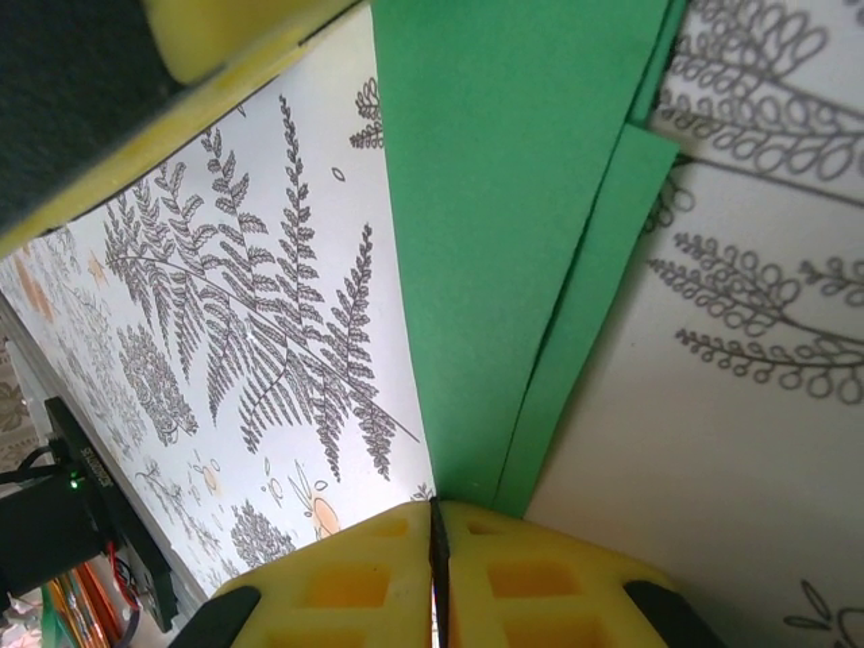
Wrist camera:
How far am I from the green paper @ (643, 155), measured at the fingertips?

7.0 centimeters

